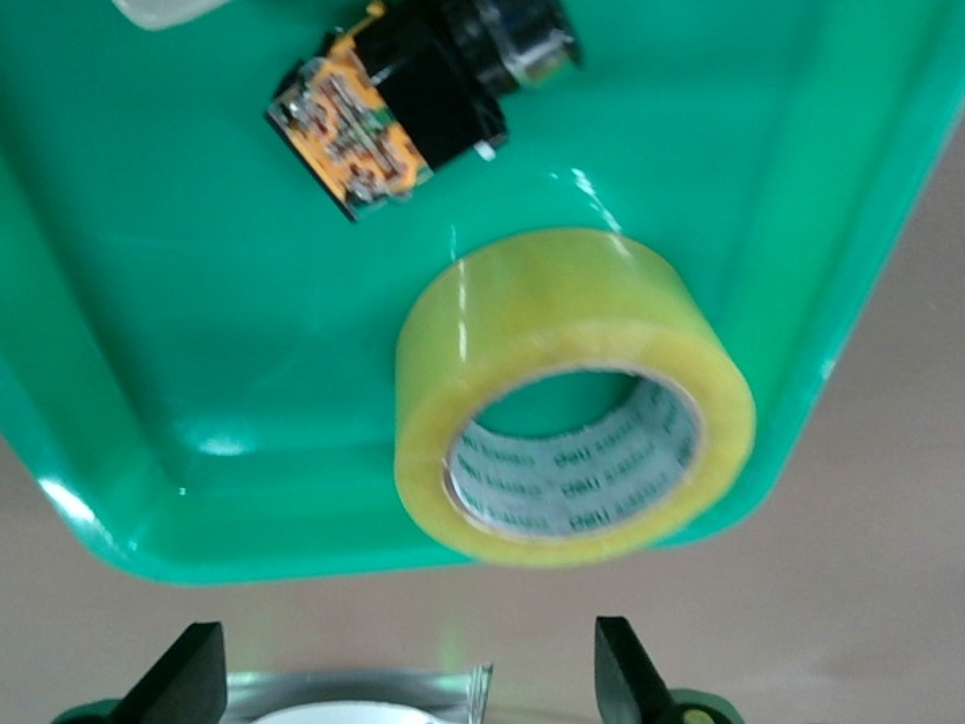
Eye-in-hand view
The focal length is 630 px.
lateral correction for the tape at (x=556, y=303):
right
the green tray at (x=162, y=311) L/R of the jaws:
left
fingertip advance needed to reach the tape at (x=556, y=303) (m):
0.010
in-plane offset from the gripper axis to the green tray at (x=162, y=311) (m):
left: 0.083 / up: 0.086
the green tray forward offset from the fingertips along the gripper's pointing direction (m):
0.044
